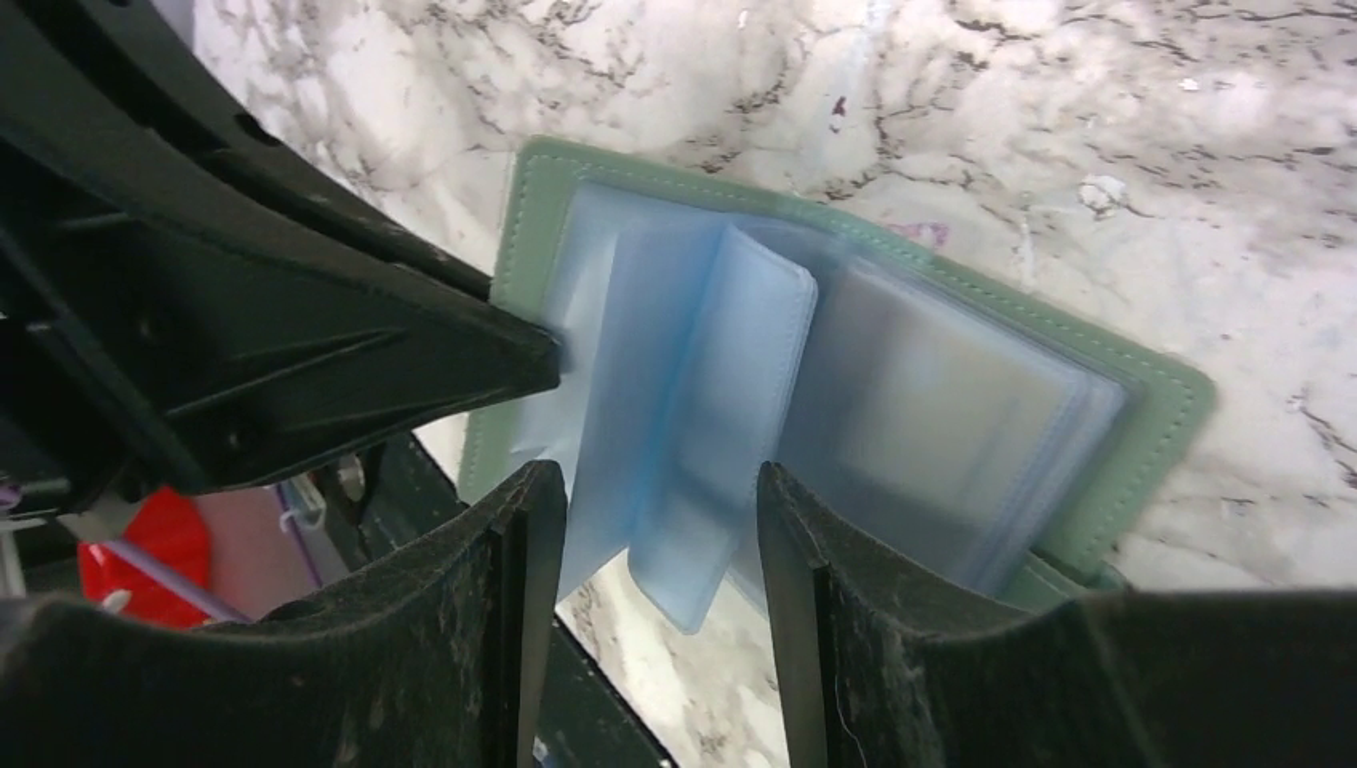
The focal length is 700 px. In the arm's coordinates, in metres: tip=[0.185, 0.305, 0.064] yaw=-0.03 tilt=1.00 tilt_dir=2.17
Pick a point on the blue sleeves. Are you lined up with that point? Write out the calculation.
Blue sleeves: pixel (720, 400)
Spot straight below the gripper: (701, 464)
Offset right in the image: about 0.007 m
Offset up in the image: about 0.015 m
Image right, in the arm's axes = (cos(yaw), sin(yaw)) = (cos(-0.03), sin(-0.03)) = (1.000, -0.030)
Image up, in the arm's axes = (-sin(yaw), cos(yaw)) = (0.030, 1.000)
Move = offset right * image right + offset up * image up = 0.007 * (1.000, -0.030) + 0.015 * (0.030, 1.000) = (0.007, 0.015) m
Target = tip + move = (0.185, 0.305) + (0.007, 0.015) = (0.192, 0.320) m
Length of the move = sqrt(0.007^2 + 0.015^2) = 0.017 m
Lined up (within 0.02 m)? 0.017 < 0.02, so yes
